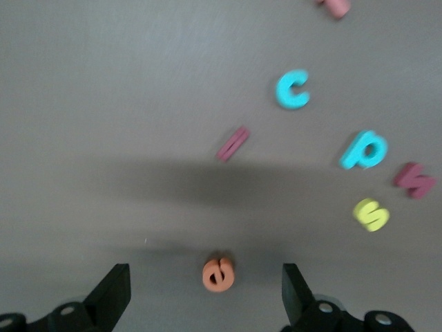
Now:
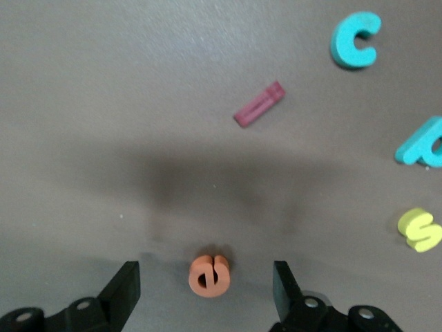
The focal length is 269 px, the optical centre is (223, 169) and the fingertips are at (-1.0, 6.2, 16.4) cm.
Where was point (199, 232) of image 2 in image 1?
[206, 240]
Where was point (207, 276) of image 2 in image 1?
[216, 275]
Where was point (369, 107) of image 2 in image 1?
[312, 133]
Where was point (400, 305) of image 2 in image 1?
[368, 277]
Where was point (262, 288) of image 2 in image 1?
[260, 279]
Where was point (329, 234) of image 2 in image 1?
[303, 228]
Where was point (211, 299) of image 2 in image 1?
[221, 292]
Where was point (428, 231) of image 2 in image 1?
[377, 214]
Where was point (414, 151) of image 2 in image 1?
[352, 158]
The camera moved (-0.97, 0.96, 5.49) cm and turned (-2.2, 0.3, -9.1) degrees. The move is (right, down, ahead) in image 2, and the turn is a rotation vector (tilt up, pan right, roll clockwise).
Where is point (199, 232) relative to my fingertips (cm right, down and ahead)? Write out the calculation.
Same point in image 1: (206, 240)
Lens distortion: small
With the camera's turn undone = (206, 240) rotated by (2.2, -0.3, 9.1) degrees = (195, 225)
Parallax in y = 225 - 232 = -7 px, too small to triangulate
Estimated depth ≈ 16.1 cm
Right of the camera = (x - centre x) × depth / focal length = (199 - 223) × 16.1 / 269 = -1.4 cm
Down from the camera = (y - centre y) × depth / focal length = (232 - 169) × 16.1 / 269 = 3.8 cm
From the fingertips = (right, down, depth) - fingertips = (-1.4, 3.8, 16.1) - (-1.0, 6.2, 16.4) = (-0.4, -2.4, -0.3) cm
Would the fingertips close on that exact spot? no
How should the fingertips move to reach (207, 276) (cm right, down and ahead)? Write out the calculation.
Same point in image 1: (216, 275)
Lens distortion: small
With the camera's turn undone = (216, 275) rotated by (2.2, -0.3, 9.1) degrees = (199, 261)
Parallax in y = 261 - 276 = -15 px
Pixels from centre = 261 - 169 = 92 px
Depth = (focal length × move down - pixels from centre × move ahead) / parallax = (269 × 0.96 - 92 × 5.49) / (-15) = (258.24 - 505.08) / (-15) = -246.84 / (-15) = 16.5 cm
Right of the camera = (x - centre x) × depth / focal length = (207 - 223) × 16.5 / 269 = -1.0 cm
Down from the camera = (y - centre y) × depth / focal length = (276 - 169) × 16.5 / 269 = 6.6 cm
From the fingertips = (right, down, depth) - fingertips = (-1.0, 6.6, 16.5) - (-1.0, 6.2, 16.4) = (0.0, 0.4, 0.1) cm
Would the fingertips close on that exact spot? yes
